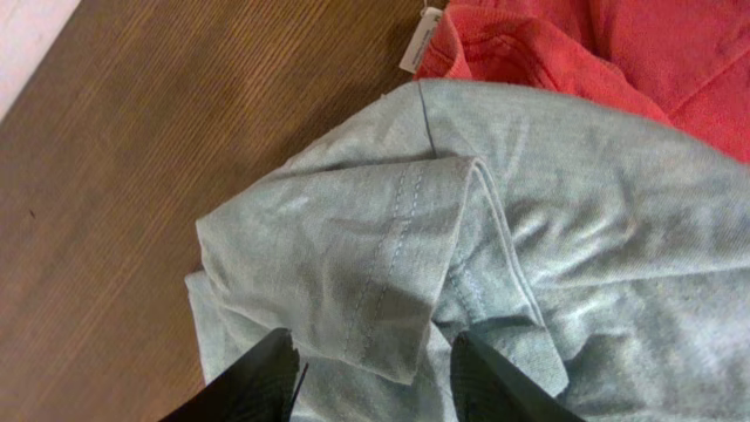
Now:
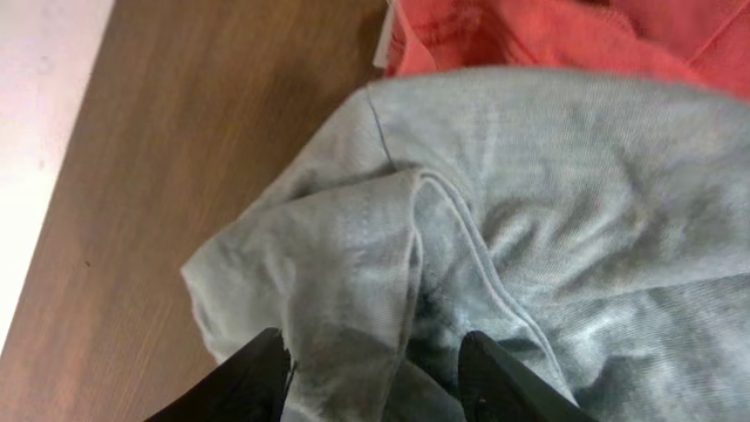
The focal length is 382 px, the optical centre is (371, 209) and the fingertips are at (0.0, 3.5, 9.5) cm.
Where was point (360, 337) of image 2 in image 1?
[402, 295]
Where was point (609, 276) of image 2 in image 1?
[604, 267]
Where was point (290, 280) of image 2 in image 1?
[330, 241]
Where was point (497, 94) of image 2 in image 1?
[531, 110]
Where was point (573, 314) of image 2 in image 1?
[568, 298]
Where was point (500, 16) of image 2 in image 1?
[533, 48]
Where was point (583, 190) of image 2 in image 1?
[587, 199]
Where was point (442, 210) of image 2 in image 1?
[478, 197]
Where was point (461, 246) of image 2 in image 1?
[489, 230]
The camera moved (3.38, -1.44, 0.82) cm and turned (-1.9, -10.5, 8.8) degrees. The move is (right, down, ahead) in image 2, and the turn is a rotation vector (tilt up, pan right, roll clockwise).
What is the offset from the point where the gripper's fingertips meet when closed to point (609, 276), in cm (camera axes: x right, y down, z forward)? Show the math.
In image 1: (604, 267)
Lens distortion: small
Corrected for the turn = (604, 267) rotated by (1.9, 10.5, -8.8) degrees = (719, 214)
Shift in x = 719 - 609 = 110 px
Pixels from centre = 719 - 371 = 348 px
Depth = (focal length × move right - pixels from centre × move ahead) / shift = (382 × 3.38 - 348 × 0.82) / 110 = (1291.16 - 285.36) / 110 = 1005.8 / 110 = 9.1 cm
Right of the camera = (x - centre x) × depth / focal length = (609 - 371) × 9.1 / 382 = 5.7 cm
Down from the camera = (y - centre y) × depth / focal length = (276 - 209) × 9.1 / 382 = 1.6 cm
From the fingertips = (right, down, depth) - fingertips = (5.7, 1.6, 9.1) - (0.0, 3.5, 9.5) = (5.7, -1.9, -0.4) cm
Is that point where the fingertips would close? no
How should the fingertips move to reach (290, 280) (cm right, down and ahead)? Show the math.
In image 1: (330, 241)
Lens distortion: small
Corrected for the turn = (330, 241) rotated by (1.9, 10.5, -8.8) degrees = (404, 229)
Shift in x = 404 - 290 = 114 px
Pixels from centre = 404 - 371 = 33 px
Depth = (focal length × move right - pixels from centre × move ahead) / shift = (382 × 3.38 - 33 × 0.82) / 114 = (1291.16 - 27.06) / 114 = 1264.1 / 114 = 11.1 cm
Right of the camera = (x - centre x) × depth / focal length = (290 - 371) × 11.1 / 382 = -2.4 cm
Down from the camera = (y - centre y) × depth / focal length = (280 - 209) × 11.1 / 382 = 2.1 cm
From the fingertips = (right, down, depth) - fingertips = (-2.4, 2.1, 11.1) - (0.0, 3.5, 9.5) = (-2.4, -1.4, 1.6) cm
Is that point where the fingertips would close? no
